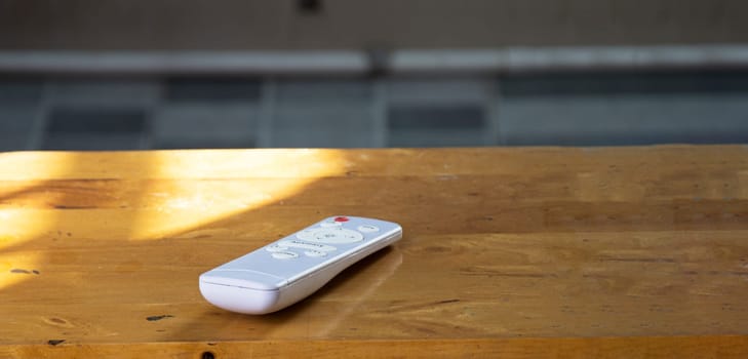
How much distance separates the camera from the white remote control at (294, 265)? [millimeters]
=> 625
How long do you think the circular navigation button at (336, 236) is? [millimeters]
=> 29
